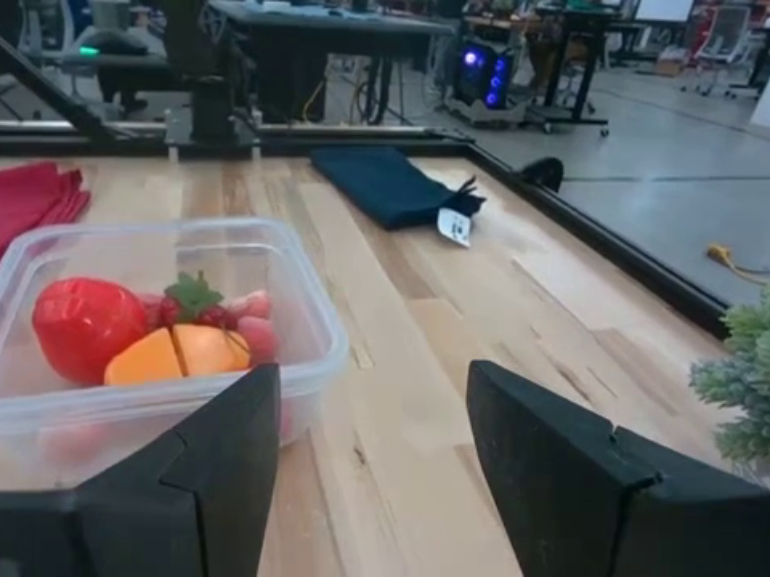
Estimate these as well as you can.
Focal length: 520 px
What's the left-right separation from the fingertips to the red tomato near (90, 313) (cm)?
Answer:
left: 13.8 cm
Would a 40 cm advance of the TCP along its approach vector fall short of the produce near (143, 363)?
Answer:
no
How far laterally do the gripper fingers have to travel to be aligned with the strawberry near (251, 305) (cm)?
Answer:
left: 5.9 cm
which way to nudge the arm for the produce near (143, 363), left or right
Answer:
left
